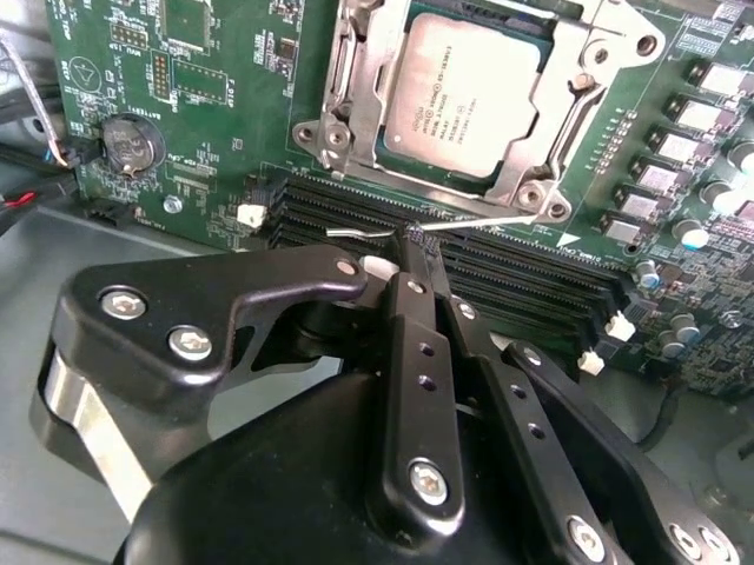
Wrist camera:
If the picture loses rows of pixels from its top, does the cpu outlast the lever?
No

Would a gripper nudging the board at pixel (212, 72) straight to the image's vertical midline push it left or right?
Right

